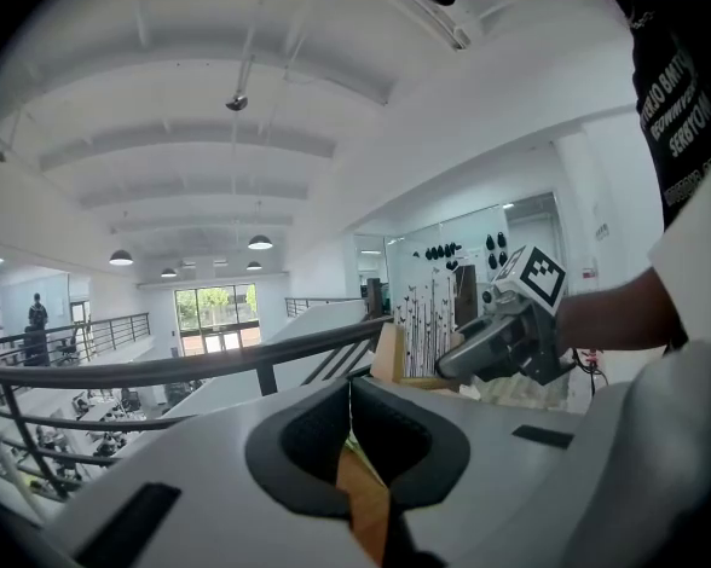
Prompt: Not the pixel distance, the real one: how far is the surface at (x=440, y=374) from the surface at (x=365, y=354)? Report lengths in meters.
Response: It comes to 2.57 m.

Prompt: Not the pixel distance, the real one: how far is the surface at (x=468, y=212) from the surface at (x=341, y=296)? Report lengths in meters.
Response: It comes to 2.96 m.

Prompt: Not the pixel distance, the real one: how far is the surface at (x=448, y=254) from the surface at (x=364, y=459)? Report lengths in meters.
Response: It comes to 3.74 m.

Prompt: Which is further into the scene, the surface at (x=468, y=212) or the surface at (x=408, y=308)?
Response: The more distant is the surface at (x=468, y=212).

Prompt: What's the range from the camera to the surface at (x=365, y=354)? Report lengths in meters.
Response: Maybe 2.57 m.

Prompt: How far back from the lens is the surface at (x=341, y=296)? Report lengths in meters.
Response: Roughly 3.75 m.

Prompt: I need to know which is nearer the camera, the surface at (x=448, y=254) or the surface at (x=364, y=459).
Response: The surface at (x=364, y=459) sits closer.

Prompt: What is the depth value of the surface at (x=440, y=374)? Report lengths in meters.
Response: 0.17 m, roughly.

